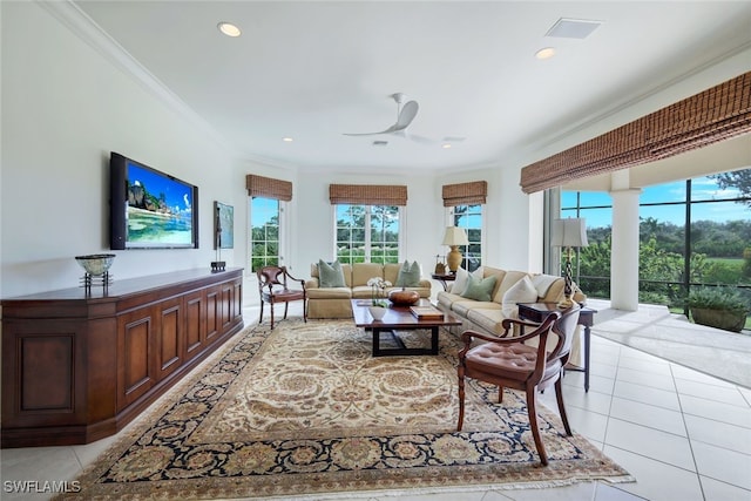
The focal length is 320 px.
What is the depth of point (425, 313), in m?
3.45
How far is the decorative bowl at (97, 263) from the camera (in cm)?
214.8
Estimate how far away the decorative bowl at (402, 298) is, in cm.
394.3
